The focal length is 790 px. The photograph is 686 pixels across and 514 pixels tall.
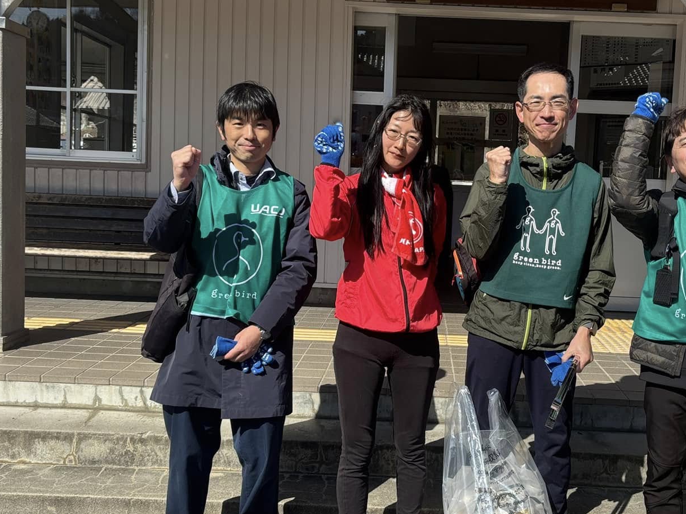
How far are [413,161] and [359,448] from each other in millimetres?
1075

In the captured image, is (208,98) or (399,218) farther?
(208,98)

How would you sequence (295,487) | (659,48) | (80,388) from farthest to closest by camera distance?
(659,48), (80,388), (295,487)

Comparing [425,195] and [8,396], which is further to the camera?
[8,396]

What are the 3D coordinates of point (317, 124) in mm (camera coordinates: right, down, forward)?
(-218, -1158, 6927)

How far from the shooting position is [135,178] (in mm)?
7145

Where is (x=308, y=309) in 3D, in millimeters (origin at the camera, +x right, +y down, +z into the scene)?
(-288, 453, 6854)

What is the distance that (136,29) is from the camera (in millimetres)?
7107

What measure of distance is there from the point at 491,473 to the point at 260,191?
134 centimetres

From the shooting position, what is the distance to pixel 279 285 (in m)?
2.97

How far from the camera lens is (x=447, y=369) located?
477cm

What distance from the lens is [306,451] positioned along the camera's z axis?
12.7ft

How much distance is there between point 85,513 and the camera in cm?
356

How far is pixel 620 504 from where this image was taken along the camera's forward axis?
348 cm

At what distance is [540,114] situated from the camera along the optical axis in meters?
2.71

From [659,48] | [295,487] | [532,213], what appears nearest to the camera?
[532,213]

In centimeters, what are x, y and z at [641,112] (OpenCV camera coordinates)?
(106, -51, 270)

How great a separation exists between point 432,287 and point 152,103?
4813 mm

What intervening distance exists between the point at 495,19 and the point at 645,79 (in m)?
1.45

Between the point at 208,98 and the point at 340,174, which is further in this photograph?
the point at 208,98

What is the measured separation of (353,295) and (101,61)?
5195 millimetres

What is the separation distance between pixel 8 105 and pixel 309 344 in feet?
7.82

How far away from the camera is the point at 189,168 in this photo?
9.12 ft
